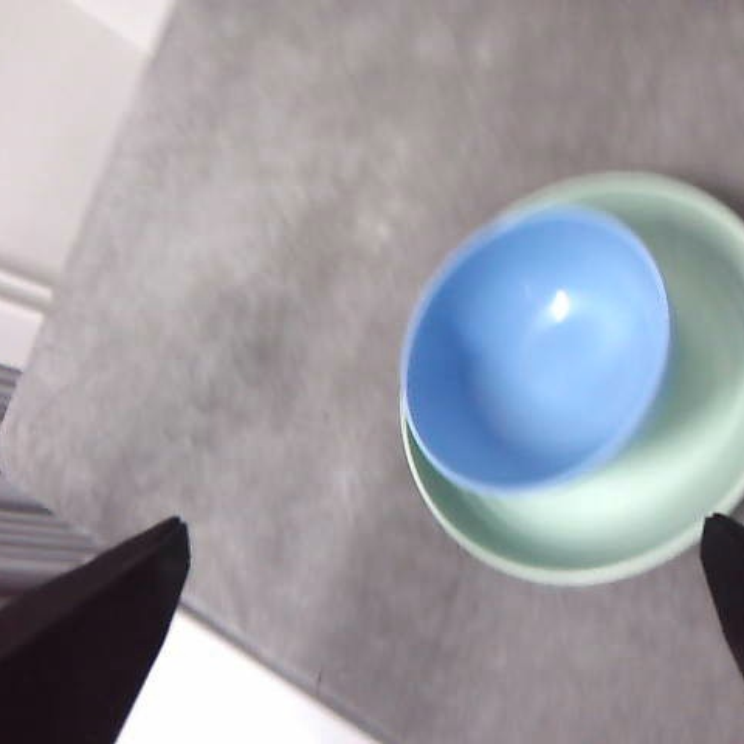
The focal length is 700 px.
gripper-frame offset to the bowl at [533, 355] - 5 centimeters to the right, 5 centimeters down, 24 centimeters forward.
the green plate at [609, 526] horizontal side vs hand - Right.
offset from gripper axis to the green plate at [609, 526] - 8 centimeters to the right, 11 centimeters down.
